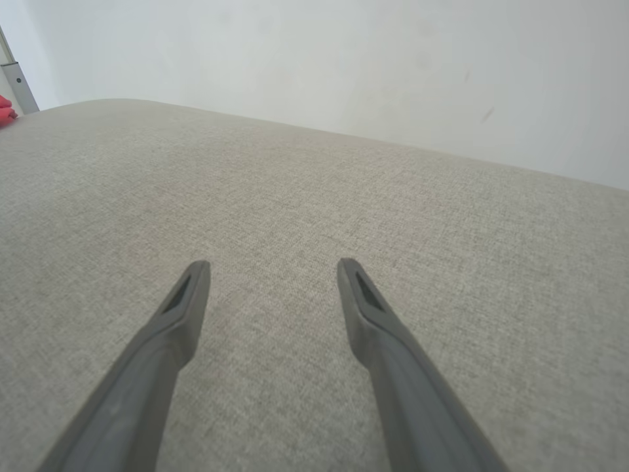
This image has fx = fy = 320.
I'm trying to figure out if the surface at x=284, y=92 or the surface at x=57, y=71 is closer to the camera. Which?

the surface at x=284, y=92

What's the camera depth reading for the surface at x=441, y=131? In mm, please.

approx. 421 mm

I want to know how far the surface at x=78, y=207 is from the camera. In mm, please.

approx. 173 mm

